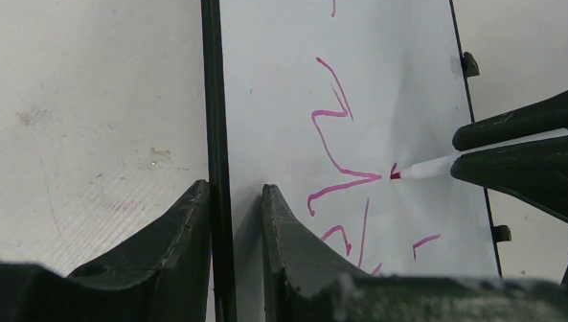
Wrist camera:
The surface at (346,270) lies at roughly 8.0 centimetres from the camera.
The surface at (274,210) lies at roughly 11.4 centimetres from the camera.
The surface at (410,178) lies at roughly 24.3 centimetres from the camera.
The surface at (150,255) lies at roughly 8.1 centimetres from the camera.
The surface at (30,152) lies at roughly 28.4 centimetres from the camera.
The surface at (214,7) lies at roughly 14.8 centimetres from the camera.
